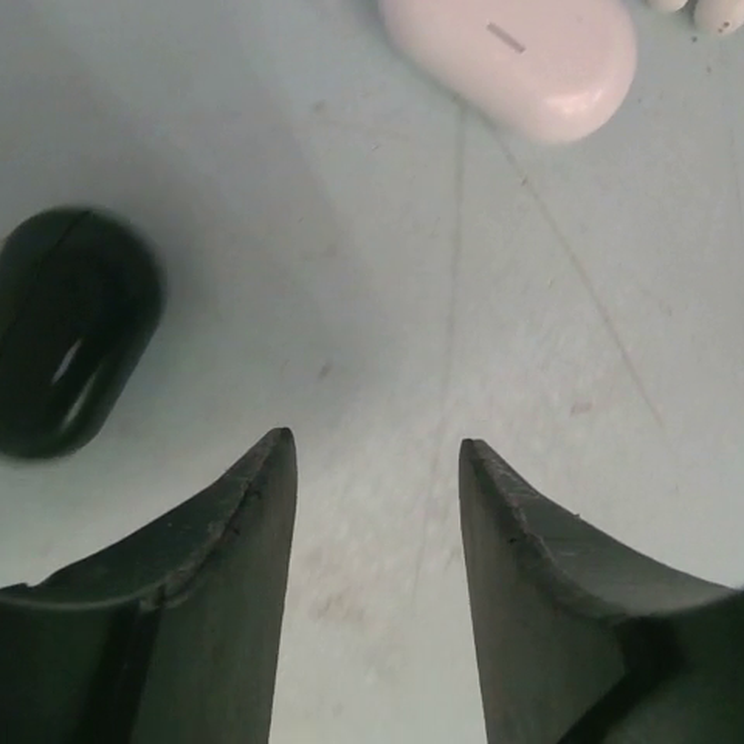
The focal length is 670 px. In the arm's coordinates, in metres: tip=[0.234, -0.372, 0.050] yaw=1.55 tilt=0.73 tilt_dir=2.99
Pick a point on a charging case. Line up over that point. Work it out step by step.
Charging case: at (535, 58)
Spot straight below the gripper: (357, 412)
Error right in the picture: about 0.040 m
Error up in the picture: about 0.089 m
Picture right, in the arm's axes = (cos(yaw), sin(yaw)) = (cos(1.55), sin(1.55)) = (0.021, 1.000)
Picture up, in the arm's axes = (-sin(yaw), cos(yaw)) = (-1.000, 0.021)
Move = error right * picture right + error up * picture up = 0.040 * (0.021, 1.000) + 0.089 * (-1.000, 0.021) = (-0.088, 0.042) m
Goal = tip + move = (0.234, -0.372) + (-0.088, 0.042) = (0.146, -0.330) m
Distance to move = sqrt((-0.088)^2 + 0.042^2) = 0.098 m
Lined up before the move (within 0.02 m)? 0.098 >= 0.02, so no
